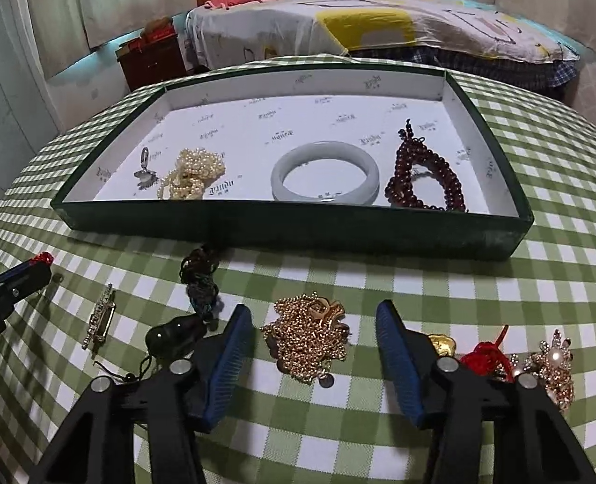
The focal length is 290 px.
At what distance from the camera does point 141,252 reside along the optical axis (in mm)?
169

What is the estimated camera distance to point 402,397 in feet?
0.227

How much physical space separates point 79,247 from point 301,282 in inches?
7.26

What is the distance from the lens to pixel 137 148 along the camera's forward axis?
264mm

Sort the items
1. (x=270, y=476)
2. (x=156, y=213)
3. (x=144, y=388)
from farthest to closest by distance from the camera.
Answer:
(x=156, y=213) > (x=270, y=476) > (x=144, y=388)

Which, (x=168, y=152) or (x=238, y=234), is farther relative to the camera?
(x=168, y=152)

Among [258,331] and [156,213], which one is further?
[156,213]

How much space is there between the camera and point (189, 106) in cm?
30.9

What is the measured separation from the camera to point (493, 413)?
1.98 inches

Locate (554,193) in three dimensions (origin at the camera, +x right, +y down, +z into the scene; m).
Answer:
(0.200, -0.038, 0.155)

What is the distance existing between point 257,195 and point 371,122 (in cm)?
12.3

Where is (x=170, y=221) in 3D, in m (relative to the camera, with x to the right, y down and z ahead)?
(-0.074, -0.012, 0.153)

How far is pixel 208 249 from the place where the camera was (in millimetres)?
155

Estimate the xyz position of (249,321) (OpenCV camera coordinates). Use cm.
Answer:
(-2.1, 3.5, 12.2)

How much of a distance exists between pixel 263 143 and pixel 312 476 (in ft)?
0.733

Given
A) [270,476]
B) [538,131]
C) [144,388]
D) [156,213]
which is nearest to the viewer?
[144,388]

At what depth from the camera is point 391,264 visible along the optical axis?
140mm

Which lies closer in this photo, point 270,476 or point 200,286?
point 270,476

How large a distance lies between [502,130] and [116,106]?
58.2cm

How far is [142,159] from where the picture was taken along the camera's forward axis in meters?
0.231

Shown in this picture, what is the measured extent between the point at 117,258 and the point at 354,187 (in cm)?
16.6

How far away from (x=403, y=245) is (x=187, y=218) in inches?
4.47

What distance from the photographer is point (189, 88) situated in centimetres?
29.2
